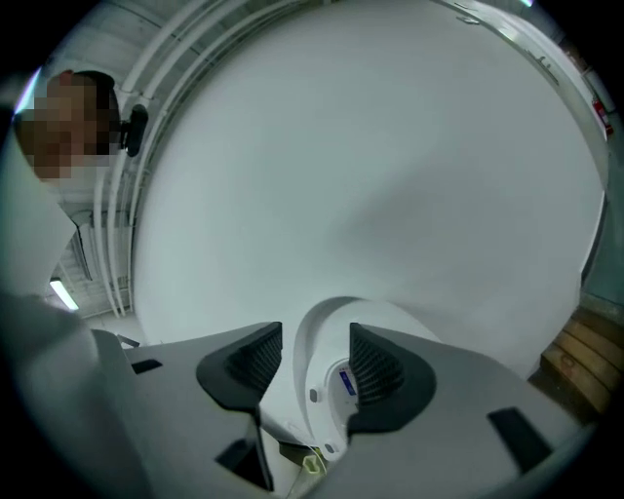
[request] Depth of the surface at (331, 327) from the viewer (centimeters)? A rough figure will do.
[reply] about 33 cm
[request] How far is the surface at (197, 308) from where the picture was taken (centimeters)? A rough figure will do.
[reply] about 56 cm
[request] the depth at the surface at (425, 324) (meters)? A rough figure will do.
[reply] about 0.23 m
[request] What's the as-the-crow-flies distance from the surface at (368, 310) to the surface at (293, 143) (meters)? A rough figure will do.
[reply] about 0.49 m
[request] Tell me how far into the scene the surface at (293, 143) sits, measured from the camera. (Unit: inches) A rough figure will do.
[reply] about 15 in
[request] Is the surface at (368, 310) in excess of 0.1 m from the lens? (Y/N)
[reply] Y
